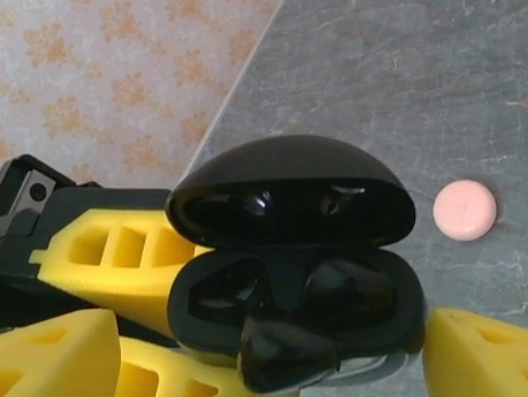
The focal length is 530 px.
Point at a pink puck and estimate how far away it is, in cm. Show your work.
Position in the image: (465, 206)
Endpoints: (443, 188), (486, 232)
Apparent span = √((486 − 443)² + (232 − 188)²) = 62 px
Physical span ≈ 4.8 cm
Depth = focal length × physical span ÷ apparent span = 530 × 4.8 ÷ 62 = 41.0 cm
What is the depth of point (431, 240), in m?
0.441
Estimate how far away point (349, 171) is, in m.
0.093
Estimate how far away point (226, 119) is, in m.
0.705
